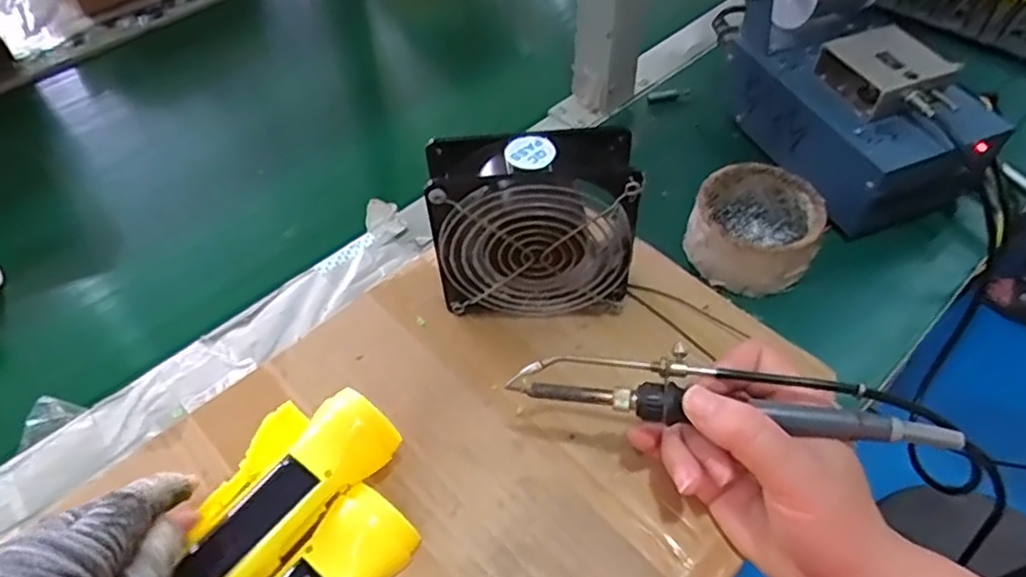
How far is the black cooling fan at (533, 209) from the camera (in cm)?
41.8
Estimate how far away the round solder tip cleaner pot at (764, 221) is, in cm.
47.4
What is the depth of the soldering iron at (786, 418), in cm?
33.2
